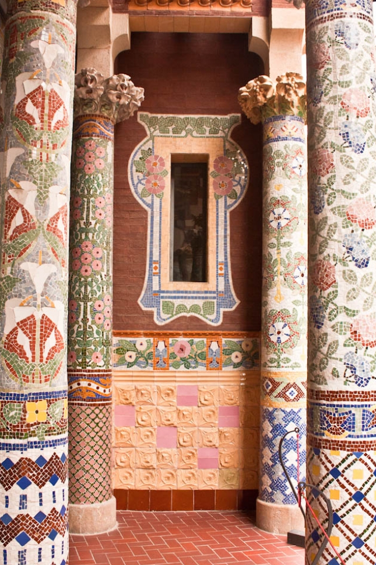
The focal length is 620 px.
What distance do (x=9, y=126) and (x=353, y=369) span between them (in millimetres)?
2750

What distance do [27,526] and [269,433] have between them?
360 cm

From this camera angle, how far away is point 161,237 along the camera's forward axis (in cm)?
756

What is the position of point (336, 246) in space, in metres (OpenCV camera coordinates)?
(0.97, -0.24, 4.04)

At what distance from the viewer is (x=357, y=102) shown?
4.13 meters

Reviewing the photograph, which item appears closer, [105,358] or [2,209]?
[2,209]

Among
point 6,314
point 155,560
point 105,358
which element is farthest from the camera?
point 105,358

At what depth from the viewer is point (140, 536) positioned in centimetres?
633

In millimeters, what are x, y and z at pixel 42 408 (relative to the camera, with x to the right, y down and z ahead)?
(-928, 803, 3951)

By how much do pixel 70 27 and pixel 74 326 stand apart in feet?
11.3

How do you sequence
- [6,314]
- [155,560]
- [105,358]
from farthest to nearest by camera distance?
[105,358], [155,560], [6,314]

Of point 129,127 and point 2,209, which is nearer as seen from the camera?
point 2,209

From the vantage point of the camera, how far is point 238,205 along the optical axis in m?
7.67

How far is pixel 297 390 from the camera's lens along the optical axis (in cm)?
687

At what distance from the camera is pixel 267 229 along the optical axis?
7.14 metres

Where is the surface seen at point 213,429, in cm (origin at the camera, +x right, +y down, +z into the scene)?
(30, 174, 737)

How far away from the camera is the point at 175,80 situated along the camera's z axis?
7.83 m

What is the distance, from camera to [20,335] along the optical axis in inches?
156

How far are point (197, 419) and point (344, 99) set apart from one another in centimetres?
441

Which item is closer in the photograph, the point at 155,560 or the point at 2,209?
the point at 2,209

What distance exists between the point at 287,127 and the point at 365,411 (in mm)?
4160

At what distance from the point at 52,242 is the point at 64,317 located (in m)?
0.52

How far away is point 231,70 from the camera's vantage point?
7.86 meters
